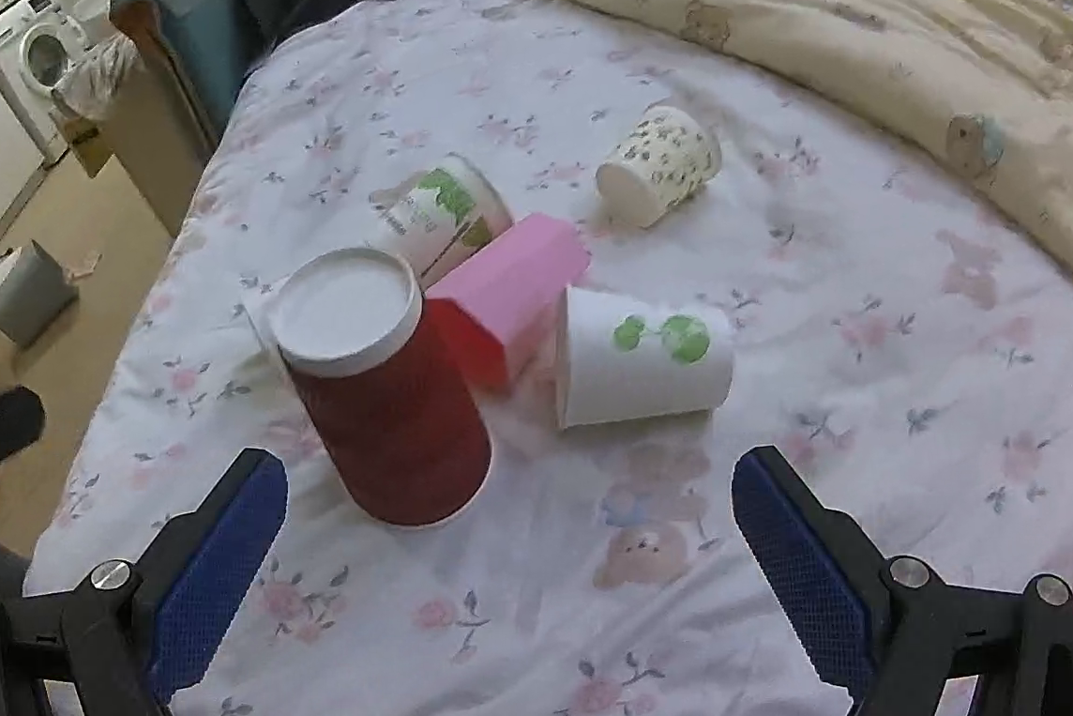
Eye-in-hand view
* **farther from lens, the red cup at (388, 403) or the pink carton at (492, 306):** The pink carton.
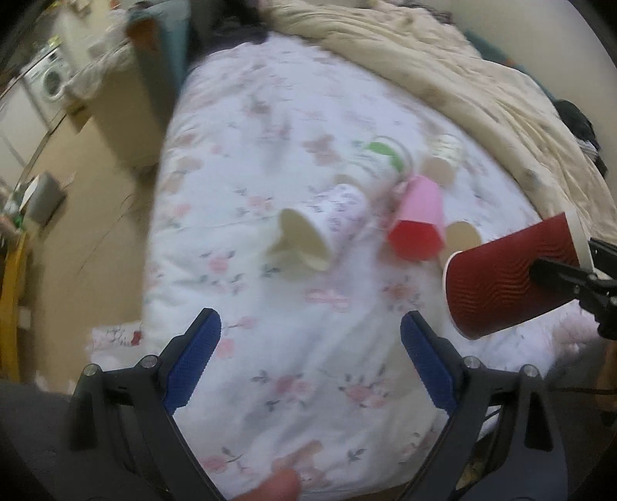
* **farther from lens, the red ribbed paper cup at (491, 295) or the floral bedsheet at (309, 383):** The floral bedsheet.
